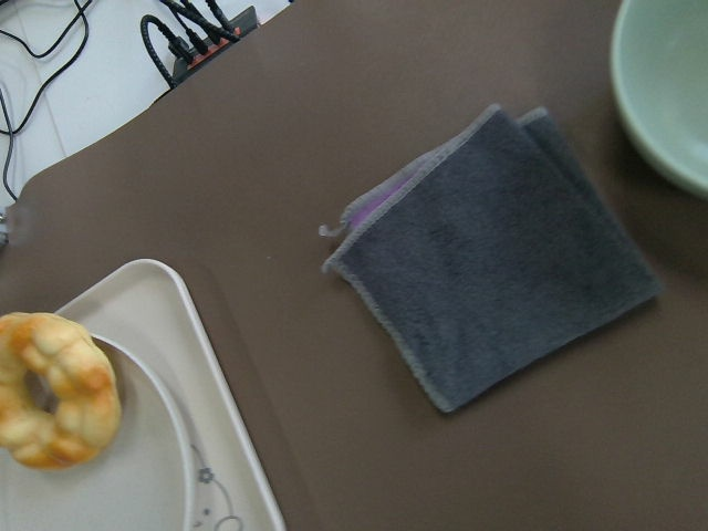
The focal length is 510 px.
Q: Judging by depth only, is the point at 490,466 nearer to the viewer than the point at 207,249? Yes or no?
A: yes
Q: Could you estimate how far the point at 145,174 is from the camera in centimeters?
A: About 36.0 cm from the camera.
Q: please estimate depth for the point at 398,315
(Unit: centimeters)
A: It's 28.4 cm away.
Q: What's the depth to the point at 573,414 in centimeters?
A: About 25.3 cm.
